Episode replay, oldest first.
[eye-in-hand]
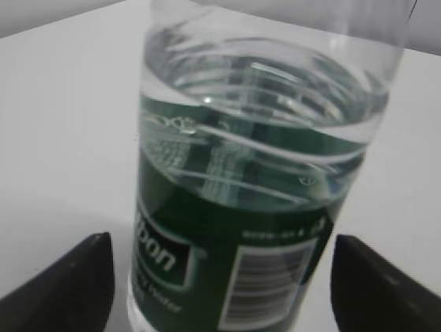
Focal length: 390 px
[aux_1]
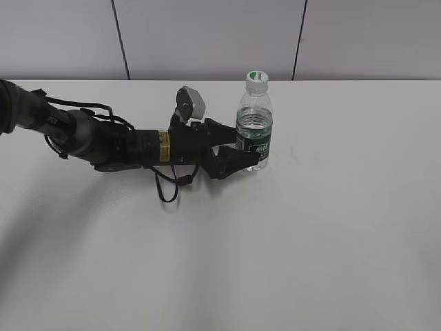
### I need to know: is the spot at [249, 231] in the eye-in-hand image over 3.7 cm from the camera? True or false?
True.

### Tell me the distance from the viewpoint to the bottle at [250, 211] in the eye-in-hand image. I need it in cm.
Close to 8.6 cm.

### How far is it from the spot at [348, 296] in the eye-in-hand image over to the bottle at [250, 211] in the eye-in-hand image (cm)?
Somewhere around 4.4 cm.

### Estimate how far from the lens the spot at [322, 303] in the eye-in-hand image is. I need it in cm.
Close to 16.4 cm.

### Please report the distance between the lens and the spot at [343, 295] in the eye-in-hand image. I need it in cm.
Estimated at 11.1 cm.

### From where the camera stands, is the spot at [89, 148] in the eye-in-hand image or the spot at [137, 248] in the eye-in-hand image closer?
The closer one is the spot at [137, 248] in the eye-in-hand image.

